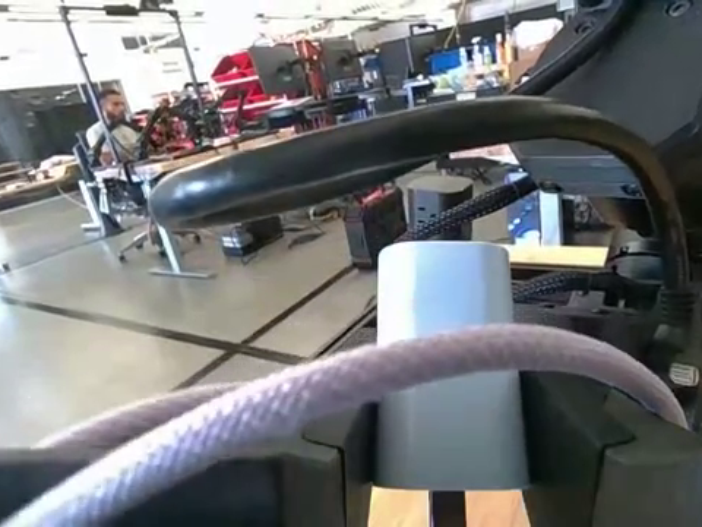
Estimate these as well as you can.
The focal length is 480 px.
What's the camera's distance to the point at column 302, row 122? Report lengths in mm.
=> 3937
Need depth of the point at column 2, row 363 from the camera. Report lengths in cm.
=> 265.7
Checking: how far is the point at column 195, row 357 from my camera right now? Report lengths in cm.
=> 227.7
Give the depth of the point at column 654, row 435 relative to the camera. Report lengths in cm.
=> 5.7
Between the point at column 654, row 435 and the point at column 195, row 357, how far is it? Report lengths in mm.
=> 2382
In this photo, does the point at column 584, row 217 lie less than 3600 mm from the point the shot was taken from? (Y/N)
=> Y.
